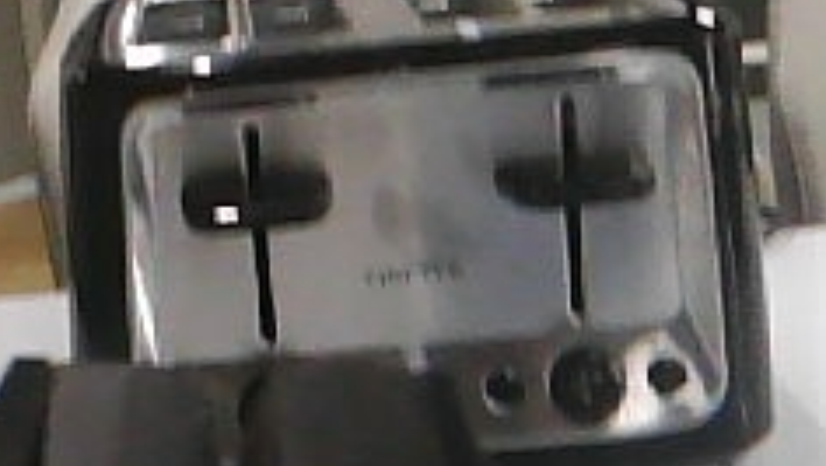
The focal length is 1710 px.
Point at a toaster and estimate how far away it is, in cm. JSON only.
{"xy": [467, 159], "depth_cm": 62.7}
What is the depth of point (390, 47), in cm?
62.5
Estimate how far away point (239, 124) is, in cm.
62.5
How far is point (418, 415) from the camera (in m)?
0.109
